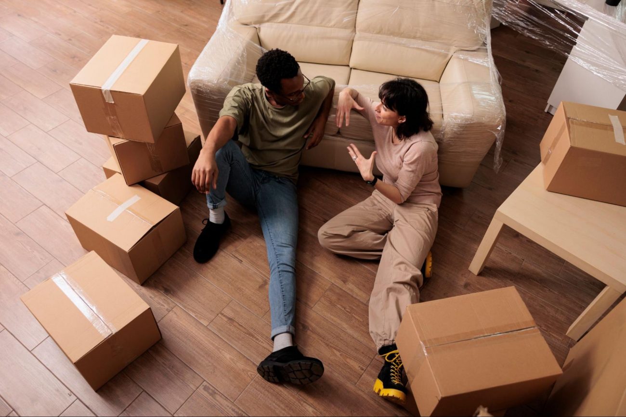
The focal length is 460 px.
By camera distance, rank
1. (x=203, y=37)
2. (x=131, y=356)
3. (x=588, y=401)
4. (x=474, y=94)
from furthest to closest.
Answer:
1. (x=203, y=37)
2. (x=474, y=94)
3. (x=131, y=356)
4. (x=588, y=401)

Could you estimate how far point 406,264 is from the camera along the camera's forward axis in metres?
1.72

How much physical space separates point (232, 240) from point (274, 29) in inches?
40.4

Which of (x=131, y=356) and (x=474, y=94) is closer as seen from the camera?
(x=131, y=356)

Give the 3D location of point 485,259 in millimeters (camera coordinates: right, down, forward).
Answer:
(694, 205, 1848)

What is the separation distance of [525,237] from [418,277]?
2.28 ft

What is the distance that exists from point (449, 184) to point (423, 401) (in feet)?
3.74

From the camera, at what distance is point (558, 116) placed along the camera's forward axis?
1.71 metres

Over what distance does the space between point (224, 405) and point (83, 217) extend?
0.87 m

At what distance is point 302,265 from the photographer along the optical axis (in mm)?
1907

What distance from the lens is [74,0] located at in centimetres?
327

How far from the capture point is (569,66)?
2463 millimetres

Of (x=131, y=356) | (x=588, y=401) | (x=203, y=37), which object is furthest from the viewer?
(x=203, y=37)

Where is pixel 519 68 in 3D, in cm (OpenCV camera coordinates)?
(135, -92, 300)

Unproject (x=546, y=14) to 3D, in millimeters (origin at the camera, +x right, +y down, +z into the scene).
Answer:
(1094, -910, 2156)

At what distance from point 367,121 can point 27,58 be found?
7.14ft

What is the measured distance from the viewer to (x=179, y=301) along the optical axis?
1771mm

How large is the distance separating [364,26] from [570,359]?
1640mm

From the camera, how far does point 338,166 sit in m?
2.21

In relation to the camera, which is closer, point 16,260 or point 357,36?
point 16,260

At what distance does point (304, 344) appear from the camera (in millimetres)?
1683

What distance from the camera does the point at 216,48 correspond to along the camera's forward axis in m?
2.05

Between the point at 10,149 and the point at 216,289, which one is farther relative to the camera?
the point at 10,149
